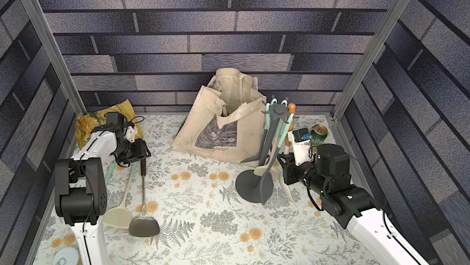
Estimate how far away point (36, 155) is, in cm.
91.9
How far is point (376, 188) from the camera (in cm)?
100.8
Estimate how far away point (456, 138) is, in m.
0.689
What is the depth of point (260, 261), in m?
0.831
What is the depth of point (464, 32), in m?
0.669
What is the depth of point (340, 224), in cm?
56.3
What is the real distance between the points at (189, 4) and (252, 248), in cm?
83.1
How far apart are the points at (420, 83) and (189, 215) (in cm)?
83.2
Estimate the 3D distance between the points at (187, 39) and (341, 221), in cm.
77.4
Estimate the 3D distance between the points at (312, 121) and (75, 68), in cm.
104.6
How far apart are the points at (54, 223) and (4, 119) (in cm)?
37.9
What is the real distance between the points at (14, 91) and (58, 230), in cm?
46.8
